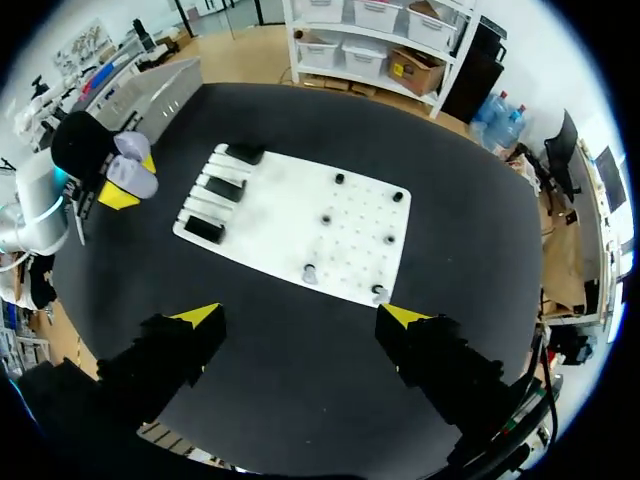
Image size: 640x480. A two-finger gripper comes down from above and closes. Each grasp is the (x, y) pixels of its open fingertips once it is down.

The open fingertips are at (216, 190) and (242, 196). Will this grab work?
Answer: No

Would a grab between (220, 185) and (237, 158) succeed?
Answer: No

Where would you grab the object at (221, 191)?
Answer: [[222, 207], [235, 179]]

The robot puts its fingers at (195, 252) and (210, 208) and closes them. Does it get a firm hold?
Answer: Yes

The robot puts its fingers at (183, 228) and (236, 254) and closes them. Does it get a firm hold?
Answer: Yes

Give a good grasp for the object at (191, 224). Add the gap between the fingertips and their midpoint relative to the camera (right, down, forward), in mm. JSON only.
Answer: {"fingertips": [[204, 248], [217, 218]], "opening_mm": 42, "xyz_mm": [-121, 0, 245]}

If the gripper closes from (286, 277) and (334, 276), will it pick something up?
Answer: Yes

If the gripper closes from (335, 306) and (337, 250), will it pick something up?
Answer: No

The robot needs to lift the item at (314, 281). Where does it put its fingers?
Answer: [[293, 282], [325, 273]]

